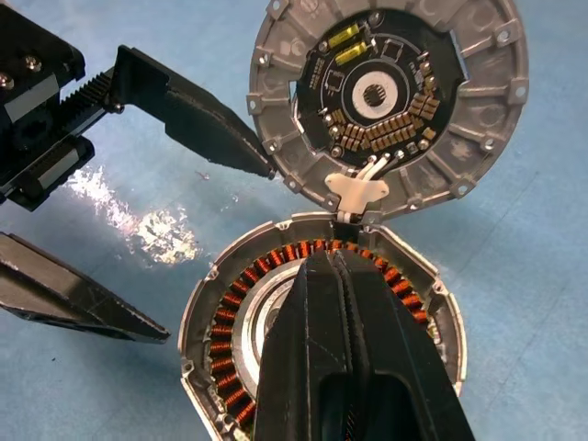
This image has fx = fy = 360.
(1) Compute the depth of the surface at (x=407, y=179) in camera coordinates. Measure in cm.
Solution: 13.5 centimetres.
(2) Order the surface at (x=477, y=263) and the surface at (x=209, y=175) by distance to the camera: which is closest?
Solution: The surface at (x=477, y=263).
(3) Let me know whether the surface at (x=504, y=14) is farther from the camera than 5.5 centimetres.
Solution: Yes.
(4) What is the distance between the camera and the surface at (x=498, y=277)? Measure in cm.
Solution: 15.9 centimetres.
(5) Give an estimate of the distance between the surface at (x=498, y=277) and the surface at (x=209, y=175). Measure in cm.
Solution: 15.2 centimetres.
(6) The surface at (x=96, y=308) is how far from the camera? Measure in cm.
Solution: 10.4 centimetres.
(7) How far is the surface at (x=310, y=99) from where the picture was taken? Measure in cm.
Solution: 14.1 centimetres.
